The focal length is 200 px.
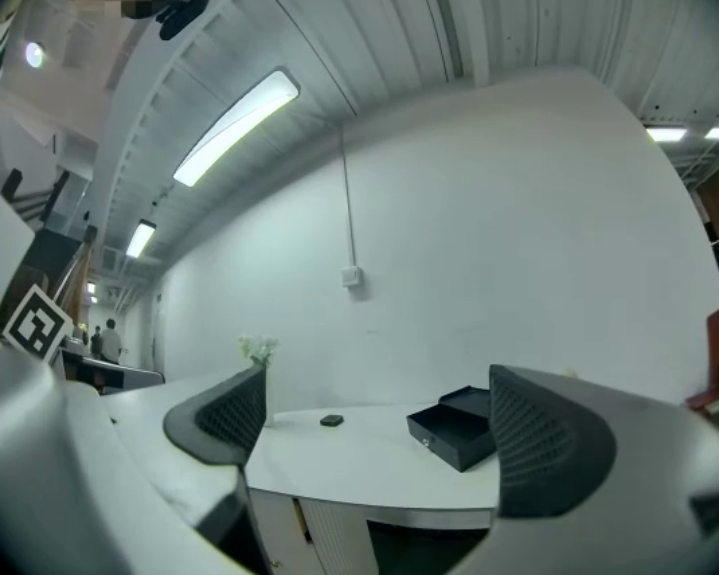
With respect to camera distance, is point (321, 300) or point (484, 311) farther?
point (321, 300)

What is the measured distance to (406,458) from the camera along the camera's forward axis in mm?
387

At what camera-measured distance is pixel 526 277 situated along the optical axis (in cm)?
62.0

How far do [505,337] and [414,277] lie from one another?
0.43 meters

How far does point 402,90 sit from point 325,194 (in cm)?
93.5

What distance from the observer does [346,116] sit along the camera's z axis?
4.048 feet

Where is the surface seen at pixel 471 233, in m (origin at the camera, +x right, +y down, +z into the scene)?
(0.457, -0.221, 0.746)

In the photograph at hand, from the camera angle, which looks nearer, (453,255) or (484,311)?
(484,311)

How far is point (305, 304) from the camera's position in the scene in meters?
1.09

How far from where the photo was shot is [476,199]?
2.464ft

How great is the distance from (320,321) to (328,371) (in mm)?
248

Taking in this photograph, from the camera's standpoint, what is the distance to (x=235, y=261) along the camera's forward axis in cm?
154.7

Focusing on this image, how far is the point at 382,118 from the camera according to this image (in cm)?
109.2

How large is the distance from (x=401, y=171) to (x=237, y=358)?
1.61 m

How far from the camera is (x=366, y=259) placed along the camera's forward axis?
95.7 cm

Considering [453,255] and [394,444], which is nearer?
[394,444]

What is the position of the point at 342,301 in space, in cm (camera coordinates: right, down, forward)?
(-8.5, 6.9, 98.1)

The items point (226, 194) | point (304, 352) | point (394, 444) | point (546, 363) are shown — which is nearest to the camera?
point (394, 444)

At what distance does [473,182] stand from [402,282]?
56.6 cm

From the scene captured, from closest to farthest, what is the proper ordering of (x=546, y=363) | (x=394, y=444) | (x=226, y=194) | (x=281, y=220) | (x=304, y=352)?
(x=394, y=444)
(x=546, y=363)
(x=304, y=352)
(x=281, y=220)
(x=226, y=194)

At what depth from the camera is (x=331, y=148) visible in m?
1.26

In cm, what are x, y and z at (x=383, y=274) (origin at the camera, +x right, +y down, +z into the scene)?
(10.8, -5.7, 90.1)

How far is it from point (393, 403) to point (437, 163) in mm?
1133
